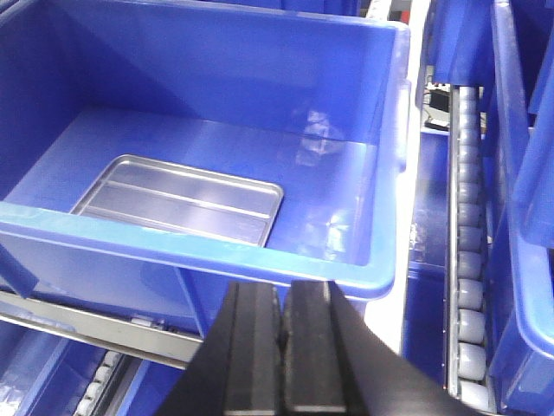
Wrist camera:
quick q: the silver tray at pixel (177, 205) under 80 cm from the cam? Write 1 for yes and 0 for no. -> 1
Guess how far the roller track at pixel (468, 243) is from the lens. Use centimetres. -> The camera is 48.4 cm from the roller track at pixel (468, 243).
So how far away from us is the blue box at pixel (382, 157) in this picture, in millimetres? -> About 336 mm from the camera.
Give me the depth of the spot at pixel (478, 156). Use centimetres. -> I'd say 57.2 cm.
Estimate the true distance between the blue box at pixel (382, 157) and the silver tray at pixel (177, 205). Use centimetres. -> 27.7 cm
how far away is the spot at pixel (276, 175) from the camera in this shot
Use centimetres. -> It's roughly 54.9 cm from the lens.
